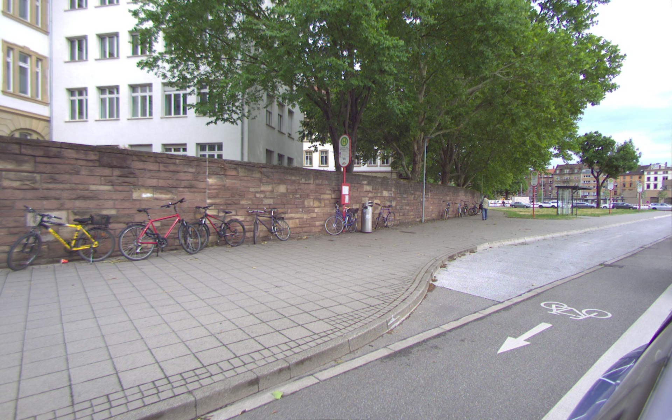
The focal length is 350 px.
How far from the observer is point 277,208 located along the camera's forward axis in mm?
10884

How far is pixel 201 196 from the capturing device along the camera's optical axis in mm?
8883

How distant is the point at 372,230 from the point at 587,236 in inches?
392

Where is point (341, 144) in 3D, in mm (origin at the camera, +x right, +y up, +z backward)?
(371, 2223, -12998)

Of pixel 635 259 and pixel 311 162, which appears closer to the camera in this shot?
pixel 635 259

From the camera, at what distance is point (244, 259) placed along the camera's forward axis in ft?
24.2

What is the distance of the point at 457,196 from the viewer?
25414 millimetres

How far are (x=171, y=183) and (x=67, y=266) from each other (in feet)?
8.80

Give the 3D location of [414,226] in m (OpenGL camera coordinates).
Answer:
(3.73, -0.91, -15.64)

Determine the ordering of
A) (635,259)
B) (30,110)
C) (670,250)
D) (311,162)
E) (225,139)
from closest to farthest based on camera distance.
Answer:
(635,259) < (670,250) < (225,139) < (30,110) < (311,162)

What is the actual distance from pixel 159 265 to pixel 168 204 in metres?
2.08

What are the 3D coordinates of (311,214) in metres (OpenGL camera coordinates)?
(-0.71, -0.29, -12.06)

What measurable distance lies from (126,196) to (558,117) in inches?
870

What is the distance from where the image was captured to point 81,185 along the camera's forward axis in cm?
691

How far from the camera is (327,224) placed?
12.4 metres

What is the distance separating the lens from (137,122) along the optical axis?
2077 centimetres

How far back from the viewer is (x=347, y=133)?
12900 mm

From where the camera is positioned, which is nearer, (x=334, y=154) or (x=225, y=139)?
(x=334, y=154)

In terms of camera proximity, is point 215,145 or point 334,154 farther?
point 215,145

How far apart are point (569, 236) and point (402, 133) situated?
893cm

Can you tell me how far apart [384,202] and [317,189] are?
181 inches

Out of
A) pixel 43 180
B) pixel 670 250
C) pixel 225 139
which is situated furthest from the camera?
pixel 225 139

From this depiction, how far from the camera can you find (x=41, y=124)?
21.7 metres
